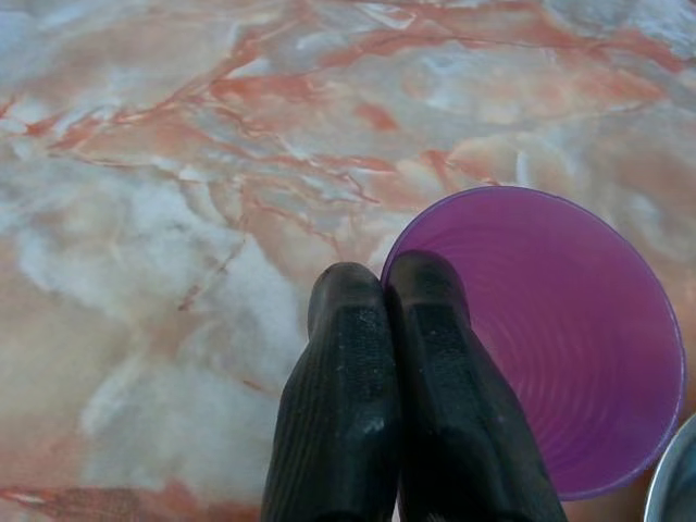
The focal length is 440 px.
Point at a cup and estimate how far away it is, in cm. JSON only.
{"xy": [564, 347], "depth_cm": 13.0}
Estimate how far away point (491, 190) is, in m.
0.120
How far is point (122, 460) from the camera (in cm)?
15.2
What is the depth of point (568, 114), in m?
0.300
